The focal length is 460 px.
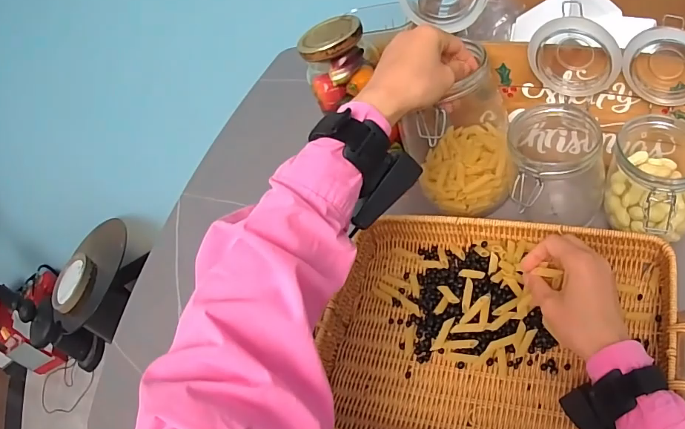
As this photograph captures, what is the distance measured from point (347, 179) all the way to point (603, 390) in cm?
24.6

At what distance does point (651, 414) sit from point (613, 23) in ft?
1.577

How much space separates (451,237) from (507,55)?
21.7 cm

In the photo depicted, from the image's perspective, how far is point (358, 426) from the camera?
429 mm

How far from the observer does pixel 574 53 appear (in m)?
0.400

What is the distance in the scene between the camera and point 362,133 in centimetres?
31.8

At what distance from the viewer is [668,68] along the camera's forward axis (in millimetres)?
351

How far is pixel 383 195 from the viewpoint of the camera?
0.359 metres

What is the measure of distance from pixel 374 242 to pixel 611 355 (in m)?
0.324

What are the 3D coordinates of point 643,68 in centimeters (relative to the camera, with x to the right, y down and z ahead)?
(28.6, -16.4, 37.2)

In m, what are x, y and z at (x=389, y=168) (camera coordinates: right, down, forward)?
(0.036, -0.036, 0.356)

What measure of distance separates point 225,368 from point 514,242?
1.079ft

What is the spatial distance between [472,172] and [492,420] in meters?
0.265

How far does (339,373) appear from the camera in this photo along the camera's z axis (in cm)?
47.7

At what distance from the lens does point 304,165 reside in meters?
0.310

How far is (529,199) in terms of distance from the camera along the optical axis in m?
0.404

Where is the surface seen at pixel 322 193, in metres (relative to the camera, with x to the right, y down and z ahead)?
(-0.014, -0.014, 0.304)

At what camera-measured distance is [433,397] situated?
417 mm
